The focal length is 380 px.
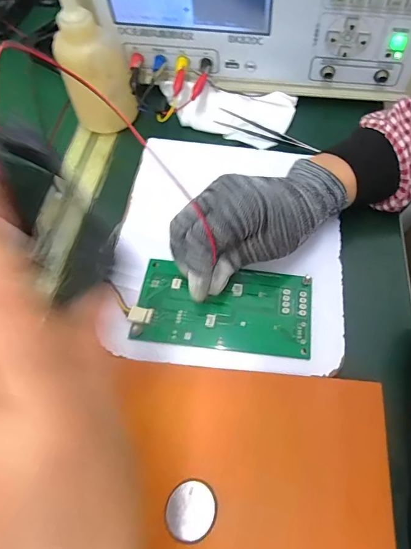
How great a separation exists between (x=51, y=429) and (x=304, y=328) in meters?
0.21

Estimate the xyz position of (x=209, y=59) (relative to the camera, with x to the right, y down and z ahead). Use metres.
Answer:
(0.004, -0.233, 0.383)

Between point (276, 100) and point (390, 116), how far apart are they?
138 millimetres

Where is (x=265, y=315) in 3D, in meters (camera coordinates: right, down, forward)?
(0.049, 0.029, 0.301)

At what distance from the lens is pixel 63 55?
1.099 feet

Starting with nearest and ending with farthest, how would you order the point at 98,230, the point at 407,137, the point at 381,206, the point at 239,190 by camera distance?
the point at 239,190 → the point at 407,137 → the point at 381,206 → the point at 98,230

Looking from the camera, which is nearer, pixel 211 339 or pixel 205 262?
pixel 205 262

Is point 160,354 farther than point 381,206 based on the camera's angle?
No

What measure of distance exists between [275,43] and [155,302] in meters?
0.28

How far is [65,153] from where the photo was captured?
39.9 centimetres

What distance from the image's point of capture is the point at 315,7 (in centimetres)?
31.0

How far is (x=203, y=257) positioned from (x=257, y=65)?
0.25 metres

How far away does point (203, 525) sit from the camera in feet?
0.83

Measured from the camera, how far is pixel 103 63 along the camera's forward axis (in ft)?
1.14

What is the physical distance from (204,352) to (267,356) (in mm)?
47

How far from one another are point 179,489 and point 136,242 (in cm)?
17.9

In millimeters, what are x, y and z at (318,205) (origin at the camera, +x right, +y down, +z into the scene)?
(88, -54, 281)

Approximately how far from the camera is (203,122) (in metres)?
0.40

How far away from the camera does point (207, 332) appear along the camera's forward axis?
0.30m

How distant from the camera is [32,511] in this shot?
0.422 ft

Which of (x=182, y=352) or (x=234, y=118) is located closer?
(x=182, y=352)

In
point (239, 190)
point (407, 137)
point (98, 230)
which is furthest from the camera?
point (98, 230)

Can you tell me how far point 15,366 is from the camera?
0.12 meters
